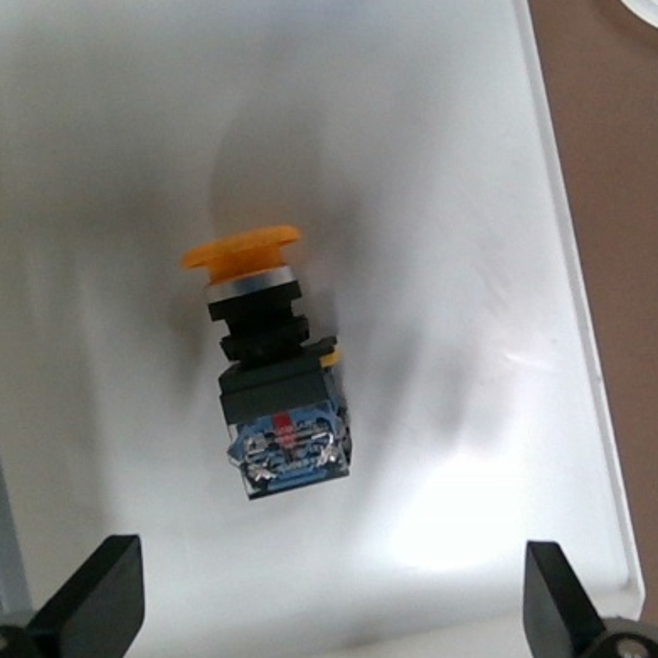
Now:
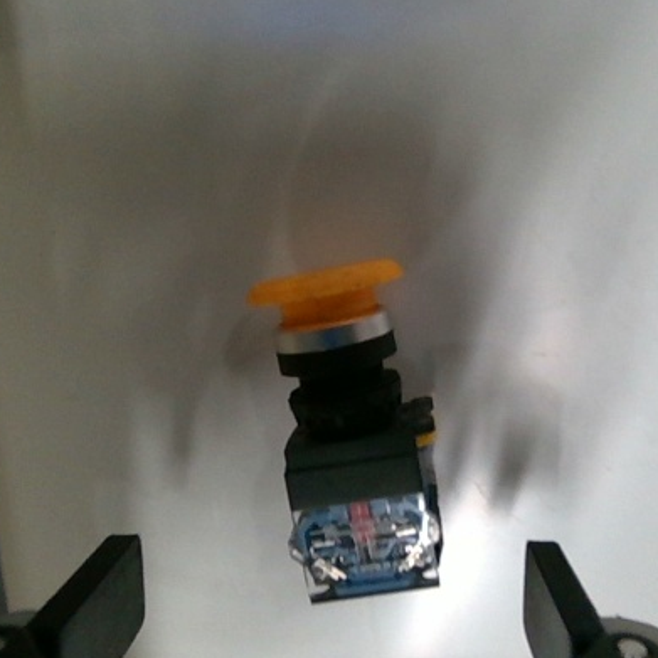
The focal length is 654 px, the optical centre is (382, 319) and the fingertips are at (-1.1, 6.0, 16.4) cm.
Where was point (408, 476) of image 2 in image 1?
[316, 388]
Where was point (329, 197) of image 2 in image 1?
[241, 183]
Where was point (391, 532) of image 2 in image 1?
[307, 435]
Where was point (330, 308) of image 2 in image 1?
[245, 264]
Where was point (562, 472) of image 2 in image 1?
[444, 390]
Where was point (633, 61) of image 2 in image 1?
[467, 64]
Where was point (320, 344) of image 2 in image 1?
[239, 291]
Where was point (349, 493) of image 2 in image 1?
[271, 407]
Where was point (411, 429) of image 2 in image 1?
[316, 353]
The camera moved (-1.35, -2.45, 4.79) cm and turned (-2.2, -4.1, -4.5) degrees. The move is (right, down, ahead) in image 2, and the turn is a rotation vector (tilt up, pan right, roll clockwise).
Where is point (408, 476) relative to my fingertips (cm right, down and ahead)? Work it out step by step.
Match in image 1: (316, 388)
Lens distortion: small
Without the rotation = (316, 388) rotated by (2.2, 4.1, 4.5) degrees = (359, 359)
Shift in y = 359 − 476 = -117 px
Pixels from centre = 359 − 319 = 40 px
Depth = (focal length × move down − pixels from centre × move ahead) / shift = (654 × (-2.45) − 40 × 4.79) / (-117) = (-1602.3 − 191.6) / (-117) = -1793.9 / (-117) = 15.3 cm
Right of the camera = (x − centre x) × depth / focal length = (408 − 382) × 15.3 / 654 = 0.6 cm
Down from the camera = (y − centre y) × depth / focal length = (476 − 319) × 15.3 / 654 = 3.7 cm
Offset = (right, down, depth) − fingertips = (0.6, 3.7, 15.3) − (-1.1, 6.0, 16.4) = (1.7, -2.3, -1.1) cm
Would closing now pinch that exact spot? no
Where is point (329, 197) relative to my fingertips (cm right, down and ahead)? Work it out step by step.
Match in image 1: (241, 183)
Lens distortion: small
Without the rotation = (241, 183) rotated by (2.2, 4.1, 4.5) degrees = (300, 150)
Shift in y = 150 − 197 = -47 px
Pixels from centre = 150 − 319 = -169 px
Depth = (focal length × move down − pixels from centre × move ahead) / shift = (654 × (-2.45) − (-169) × 4.79) / (-47) = (-1602.3 − (-809.51)) / (-47) = -792.79 / (-47) = 16.9 cm
Right of the camera = (x − centre x) × depth / focal length = (329 − 382) × 16.9 / 654 = -1.4 cm
Down from the camera = (y − centre y) × depth / focal length = (197 − 319) × 16.9 / 654 = -3.2 cm
Offset = (right, down, depth) − fingertips = (-1.4, -3.2, 16.9) − (-1.1, 6.0, 16.4) = (-0.3, -9.2, 0.5) cm
Would closing now pinch that exact spot? no
